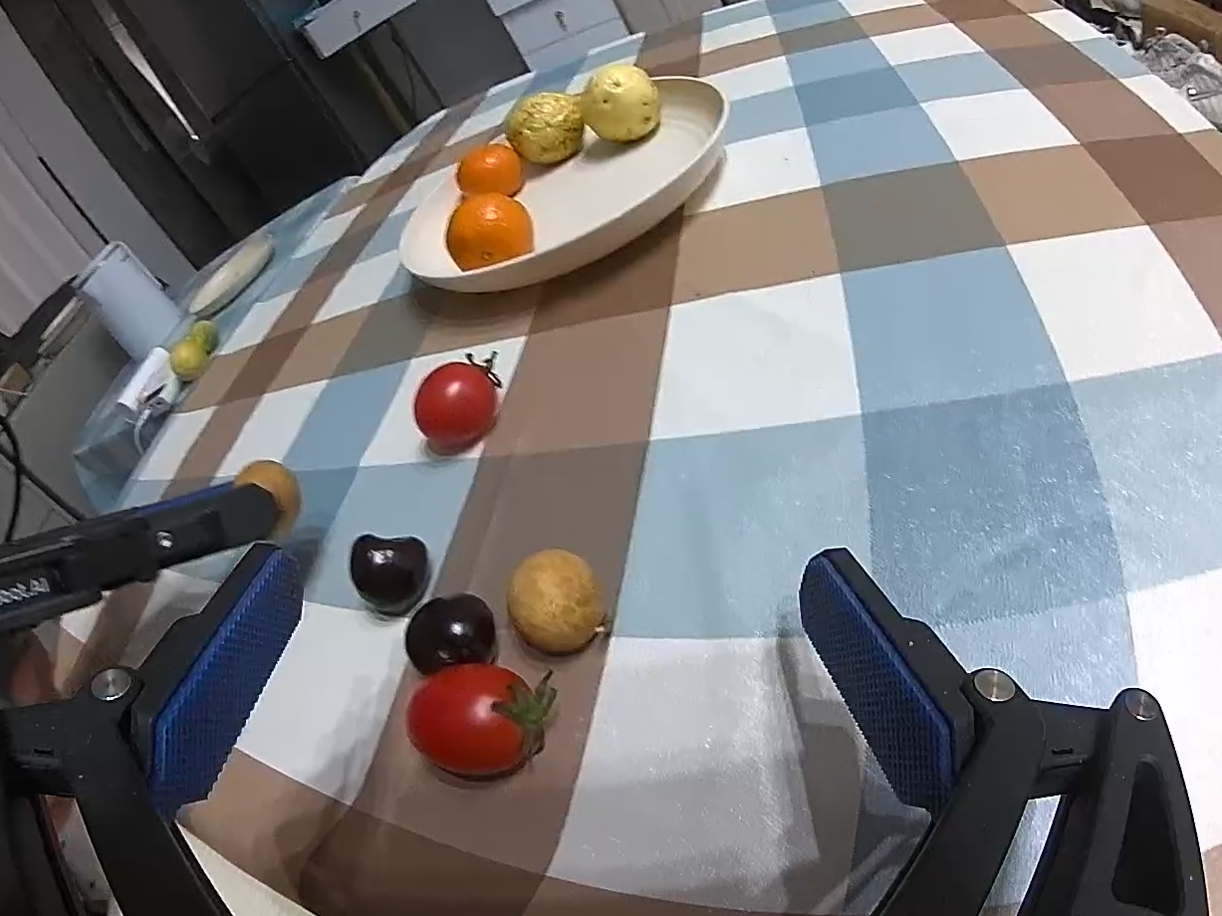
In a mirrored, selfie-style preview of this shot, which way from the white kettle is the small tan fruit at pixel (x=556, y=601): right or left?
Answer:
left
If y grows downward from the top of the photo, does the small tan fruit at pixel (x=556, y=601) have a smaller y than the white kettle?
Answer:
no
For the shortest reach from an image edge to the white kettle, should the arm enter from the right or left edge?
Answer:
left
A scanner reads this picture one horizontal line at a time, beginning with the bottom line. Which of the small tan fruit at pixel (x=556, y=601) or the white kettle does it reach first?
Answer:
the small tan fruit
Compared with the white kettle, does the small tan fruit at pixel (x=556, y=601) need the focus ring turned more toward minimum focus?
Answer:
yes
